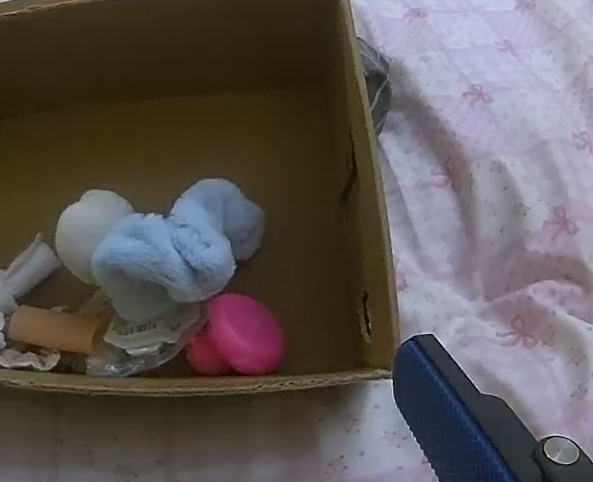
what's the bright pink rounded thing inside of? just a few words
the open cardboard box

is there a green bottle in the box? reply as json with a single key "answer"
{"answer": "no"}

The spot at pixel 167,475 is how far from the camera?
Looks like 23.3 cm.

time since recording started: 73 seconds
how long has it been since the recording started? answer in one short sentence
it's been 73 seconds since the recording started.

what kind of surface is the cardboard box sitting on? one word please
fabric

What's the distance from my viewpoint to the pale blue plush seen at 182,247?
Maybe 22.9 cm.

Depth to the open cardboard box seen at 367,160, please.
The camera is 21.9 cm from the open cardboard box seen at 367,160.

